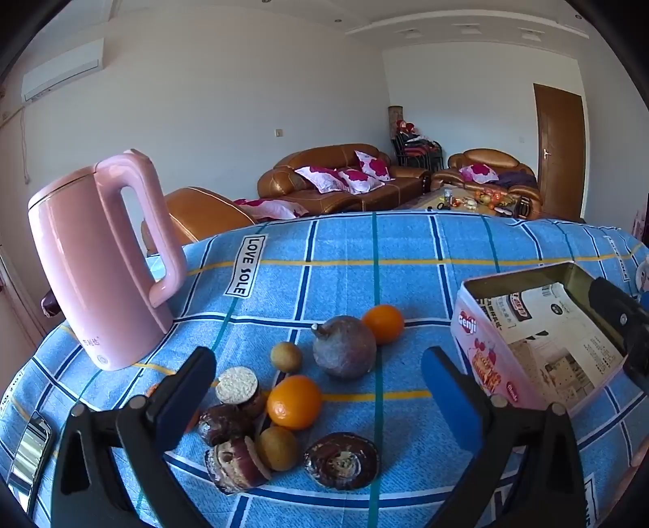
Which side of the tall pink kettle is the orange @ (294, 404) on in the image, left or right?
Right
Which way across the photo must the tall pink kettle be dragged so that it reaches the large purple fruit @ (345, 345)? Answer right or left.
Right
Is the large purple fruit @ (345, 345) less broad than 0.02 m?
No
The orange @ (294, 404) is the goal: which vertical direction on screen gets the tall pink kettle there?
Down
